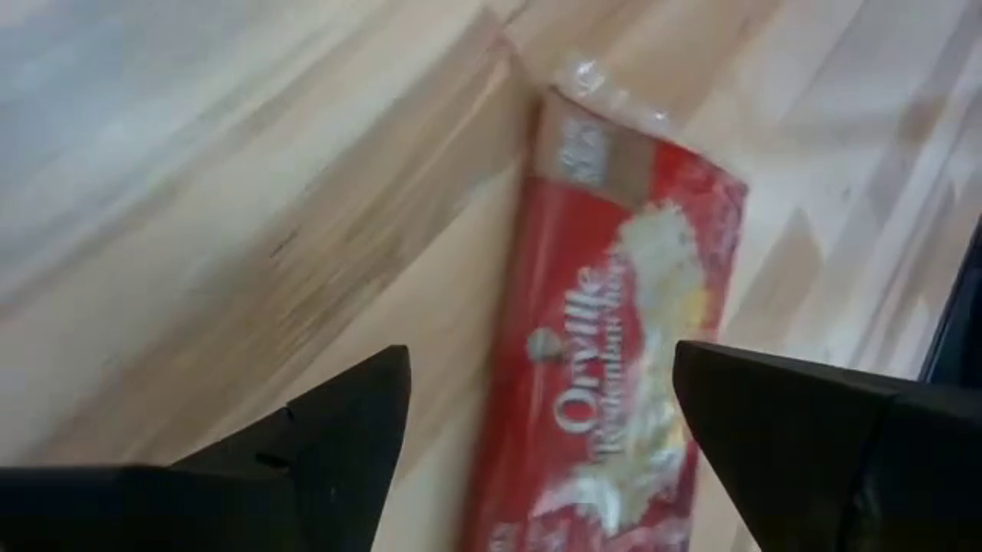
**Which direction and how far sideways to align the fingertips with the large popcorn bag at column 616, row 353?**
1.2in right

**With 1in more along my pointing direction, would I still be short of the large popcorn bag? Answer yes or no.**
yes

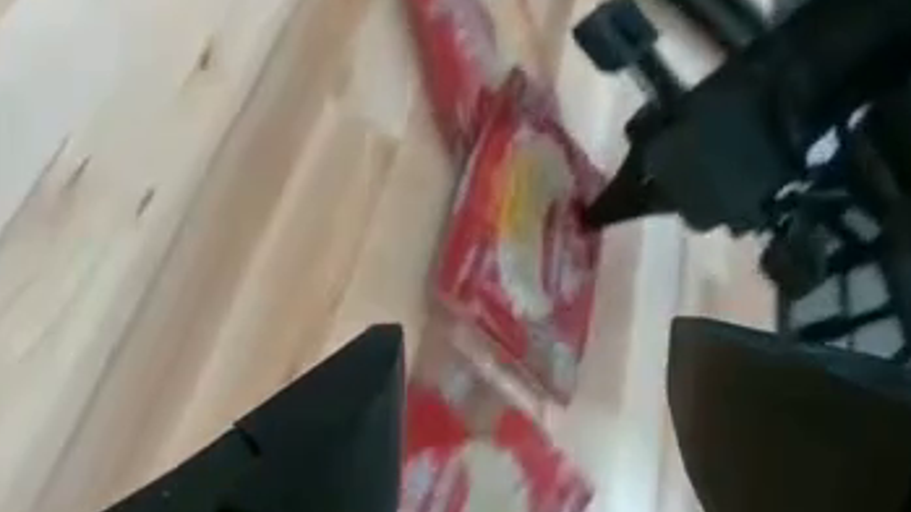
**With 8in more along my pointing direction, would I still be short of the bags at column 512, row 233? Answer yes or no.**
yes

